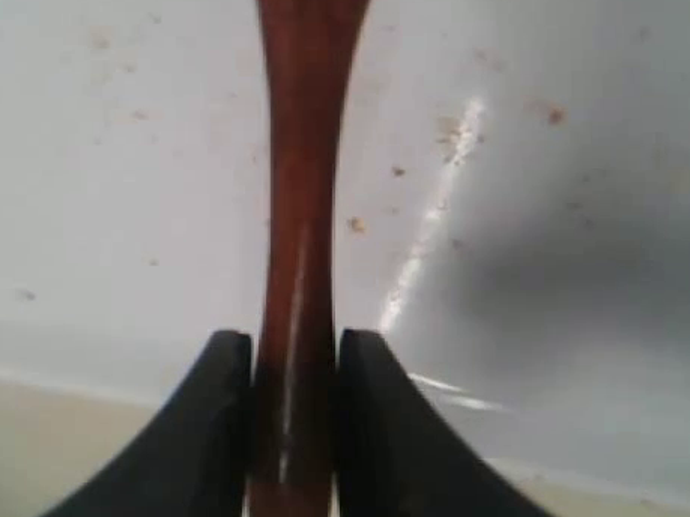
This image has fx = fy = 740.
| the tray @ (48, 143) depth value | 14.5 centimeters |
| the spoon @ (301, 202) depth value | 9.4 centimeters |
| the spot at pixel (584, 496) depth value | 19.7 centimeters |
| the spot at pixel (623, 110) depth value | 13.0 centimeters |
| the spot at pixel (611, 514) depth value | 20.2 centimeters |
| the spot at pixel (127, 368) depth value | 18.1 centimeters |
